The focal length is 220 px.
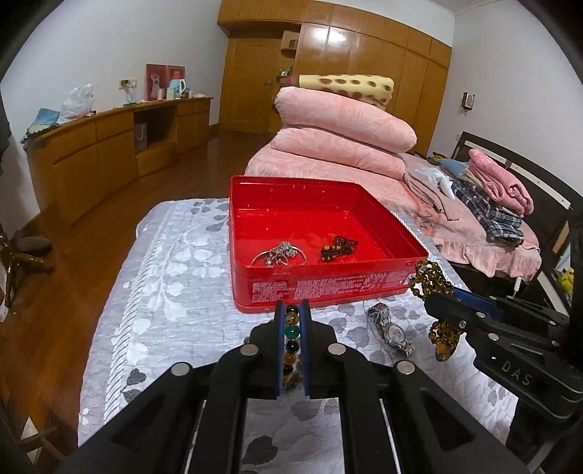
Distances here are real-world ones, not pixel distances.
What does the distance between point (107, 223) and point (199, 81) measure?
2.647 m

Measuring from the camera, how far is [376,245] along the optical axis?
378mm

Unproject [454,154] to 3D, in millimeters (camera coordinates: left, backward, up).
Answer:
(-2011, -2038, 1159)

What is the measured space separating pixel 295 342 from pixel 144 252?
0.878 feet

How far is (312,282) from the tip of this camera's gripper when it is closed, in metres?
0.094

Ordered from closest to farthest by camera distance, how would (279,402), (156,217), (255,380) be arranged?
(255,380)
(279,402)
(156,217)

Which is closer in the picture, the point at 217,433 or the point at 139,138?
the point at 217,433

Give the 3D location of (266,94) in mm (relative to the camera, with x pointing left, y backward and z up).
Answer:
(407, -3028, 2509)

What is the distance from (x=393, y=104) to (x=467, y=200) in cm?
248.7

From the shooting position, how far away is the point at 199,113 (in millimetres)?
2044

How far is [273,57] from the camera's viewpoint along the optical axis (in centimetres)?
260.3

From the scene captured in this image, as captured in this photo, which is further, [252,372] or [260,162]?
[260,162]

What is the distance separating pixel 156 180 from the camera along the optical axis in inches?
59.70

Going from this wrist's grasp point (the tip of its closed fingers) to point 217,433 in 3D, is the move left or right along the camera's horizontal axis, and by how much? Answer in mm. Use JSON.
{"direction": "left", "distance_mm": 19}

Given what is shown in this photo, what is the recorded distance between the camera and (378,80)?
2.456 ft

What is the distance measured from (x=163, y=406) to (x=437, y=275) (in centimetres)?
18.6

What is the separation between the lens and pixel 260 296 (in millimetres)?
217

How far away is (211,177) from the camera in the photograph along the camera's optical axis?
169.7 centimetres

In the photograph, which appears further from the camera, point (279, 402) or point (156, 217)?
point (156, 217)

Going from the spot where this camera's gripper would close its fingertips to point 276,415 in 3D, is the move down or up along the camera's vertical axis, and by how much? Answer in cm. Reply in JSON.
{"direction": "down", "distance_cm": 10.5}

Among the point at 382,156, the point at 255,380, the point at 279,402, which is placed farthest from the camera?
the point at 382,156

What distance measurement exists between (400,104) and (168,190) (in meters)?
3.221

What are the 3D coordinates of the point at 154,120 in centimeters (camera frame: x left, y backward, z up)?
(129.3, -155.8, 120.3)

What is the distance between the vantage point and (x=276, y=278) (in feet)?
0.675

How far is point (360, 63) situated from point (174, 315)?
11.573 ft

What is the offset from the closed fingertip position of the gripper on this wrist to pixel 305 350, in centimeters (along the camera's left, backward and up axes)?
(-0.6, 4.9, -0.5)

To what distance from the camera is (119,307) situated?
7.66 inches
